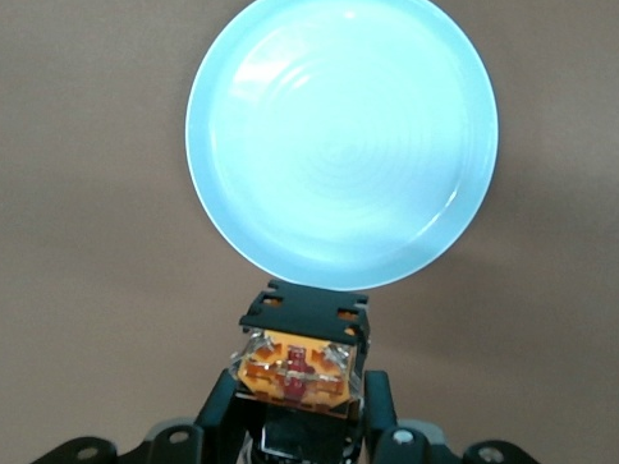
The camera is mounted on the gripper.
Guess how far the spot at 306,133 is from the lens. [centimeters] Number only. 30.7
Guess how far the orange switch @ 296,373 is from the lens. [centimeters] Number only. 12.9
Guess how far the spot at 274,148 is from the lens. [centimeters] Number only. 31.0
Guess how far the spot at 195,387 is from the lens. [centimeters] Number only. 35.9
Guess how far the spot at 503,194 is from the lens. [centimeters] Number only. 31.2
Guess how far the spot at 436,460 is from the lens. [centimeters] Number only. 11.4
